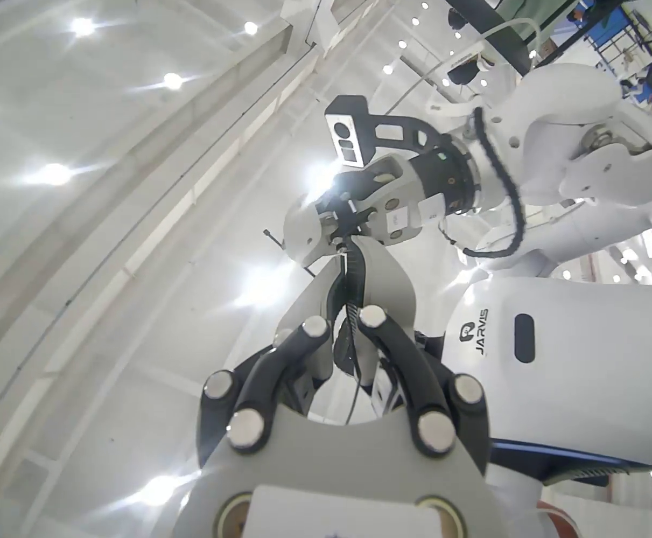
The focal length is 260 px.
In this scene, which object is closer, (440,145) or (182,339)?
(440,145)

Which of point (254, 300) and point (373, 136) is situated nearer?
point (373, 136)

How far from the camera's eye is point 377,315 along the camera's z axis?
95 millimetres

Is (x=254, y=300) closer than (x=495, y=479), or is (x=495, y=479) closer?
(x=495, y=479)

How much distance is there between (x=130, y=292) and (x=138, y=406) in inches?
93.65

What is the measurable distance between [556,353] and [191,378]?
260.35 inches

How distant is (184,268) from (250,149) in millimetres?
3147

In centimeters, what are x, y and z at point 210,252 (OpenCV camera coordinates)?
(-254.7, -38.5, 591.2)

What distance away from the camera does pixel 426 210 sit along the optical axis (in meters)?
0.198

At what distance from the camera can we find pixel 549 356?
306 millimetres

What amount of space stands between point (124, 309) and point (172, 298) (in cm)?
99.6

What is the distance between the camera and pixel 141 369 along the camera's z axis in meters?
5.486

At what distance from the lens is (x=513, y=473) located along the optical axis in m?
0.320

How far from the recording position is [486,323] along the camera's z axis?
0.370 metres

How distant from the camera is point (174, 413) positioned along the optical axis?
18.208ft

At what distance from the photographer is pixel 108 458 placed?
5.100m

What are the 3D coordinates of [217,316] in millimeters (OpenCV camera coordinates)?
(-2331, 1048, 5838)
